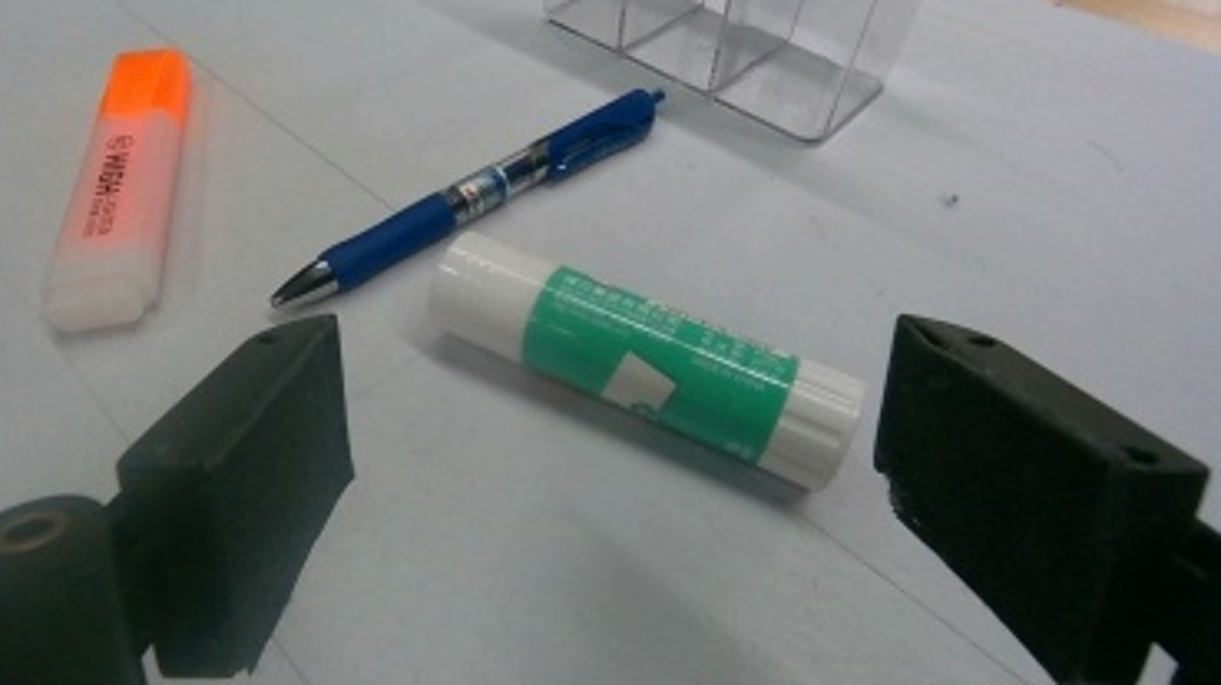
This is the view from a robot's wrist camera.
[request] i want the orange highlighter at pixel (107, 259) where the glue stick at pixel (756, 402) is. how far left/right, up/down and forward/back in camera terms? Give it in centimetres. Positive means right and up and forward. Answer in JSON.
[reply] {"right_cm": 15.5, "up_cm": -3.2, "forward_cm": -2.9}
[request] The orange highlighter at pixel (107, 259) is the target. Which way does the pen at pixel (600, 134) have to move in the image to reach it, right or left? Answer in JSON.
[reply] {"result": "left"}
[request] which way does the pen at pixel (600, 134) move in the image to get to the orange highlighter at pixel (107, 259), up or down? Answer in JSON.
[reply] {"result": "down"}
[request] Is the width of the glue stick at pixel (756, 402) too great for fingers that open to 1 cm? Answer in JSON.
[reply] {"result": true}
